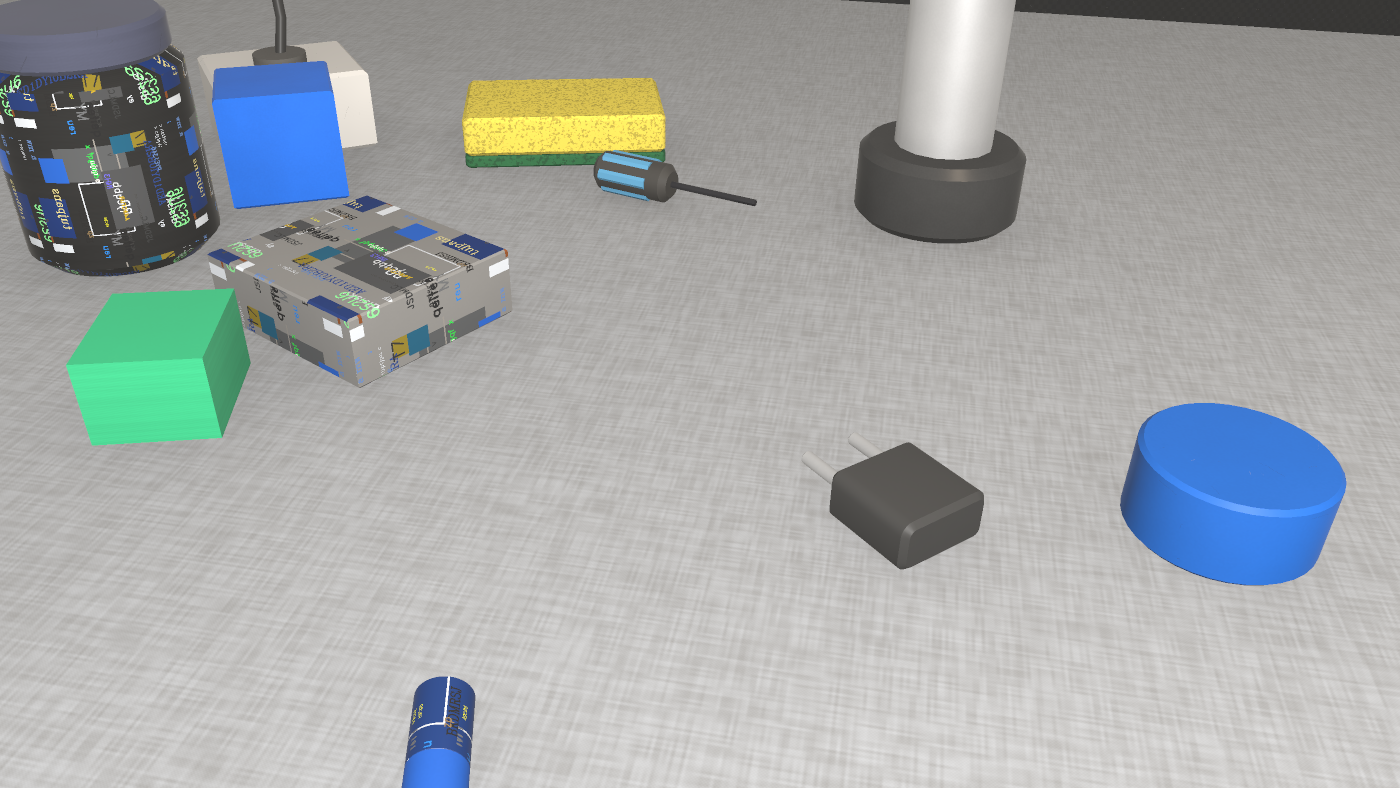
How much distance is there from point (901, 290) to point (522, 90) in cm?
25.2

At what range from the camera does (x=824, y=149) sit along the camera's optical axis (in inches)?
23.99

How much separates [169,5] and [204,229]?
45.7 cm

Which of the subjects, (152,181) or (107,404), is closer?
(107,404)

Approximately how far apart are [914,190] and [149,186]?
316 millimetres

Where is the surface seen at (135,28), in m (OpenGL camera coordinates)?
(-0.214, 0.139, -0.431)

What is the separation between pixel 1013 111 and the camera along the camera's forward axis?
669 millimetres

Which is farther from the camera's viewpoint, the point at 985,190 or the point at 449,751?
the point at 985,190

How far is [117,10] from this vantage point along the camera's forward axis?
0.446 m

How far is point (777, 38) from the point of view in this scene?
79.5 cm

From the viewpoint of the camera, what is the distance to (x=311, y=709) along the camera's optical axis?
27.5cm

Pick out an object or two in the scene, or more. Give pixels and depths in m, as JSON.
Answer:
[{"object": "box", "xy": [364, 287], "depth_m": 0.403}, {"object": "cube", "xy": [279, 134], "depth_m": 0.515}]

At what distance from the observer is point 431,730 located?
0.252 metres

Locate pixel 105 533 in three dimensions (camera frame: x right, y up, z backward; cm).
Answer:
(-17.2, -4.0, -32.9)

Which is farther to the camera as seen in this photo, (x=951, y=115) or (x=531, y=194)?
(x=531, y=194)

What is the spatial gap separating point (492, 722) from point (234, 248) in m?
0.241

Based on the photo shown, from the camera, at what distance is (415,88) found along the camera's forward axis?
68.5 cm

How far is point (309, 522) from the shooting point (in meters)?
0.335
